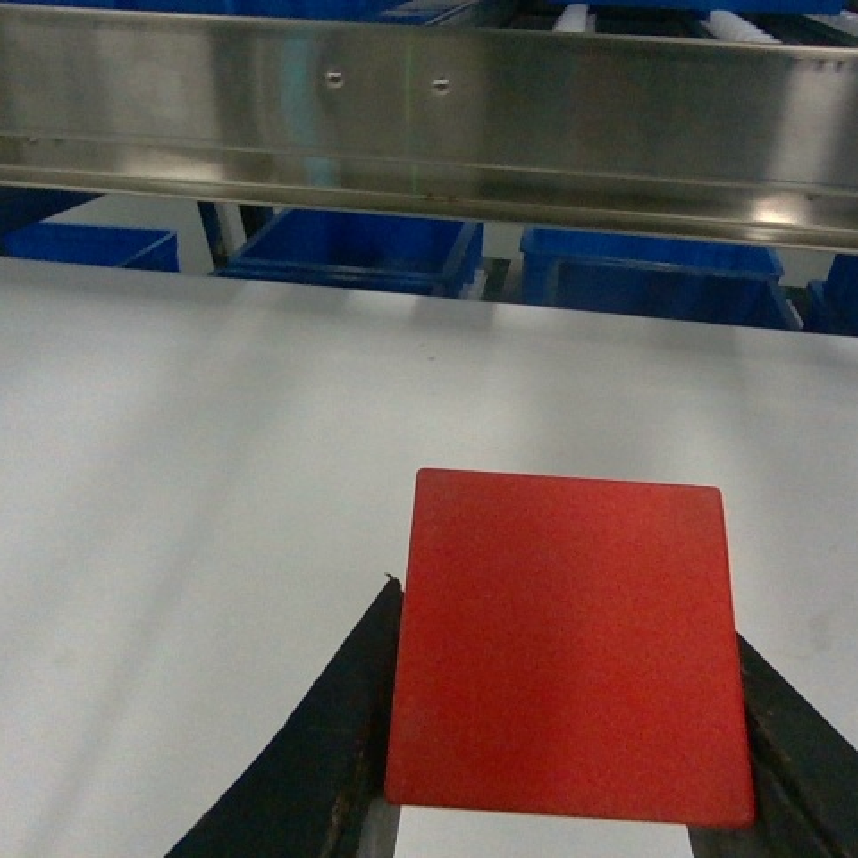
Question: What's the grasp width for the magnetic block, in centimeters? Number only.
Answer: 3.5

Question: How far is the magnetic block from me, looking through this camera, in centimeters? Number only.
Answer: 7.4

